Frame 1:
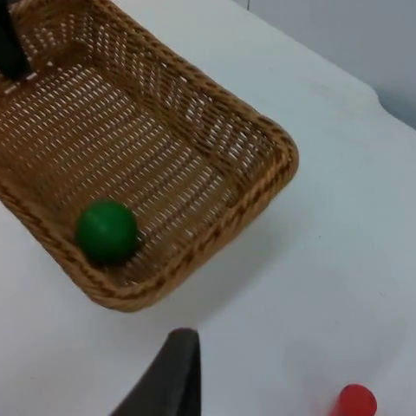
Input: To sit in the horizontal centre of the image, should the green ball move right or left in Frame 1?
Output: right
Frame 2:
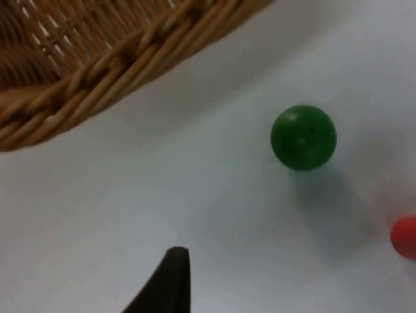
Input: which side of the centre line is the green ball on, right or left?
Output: right
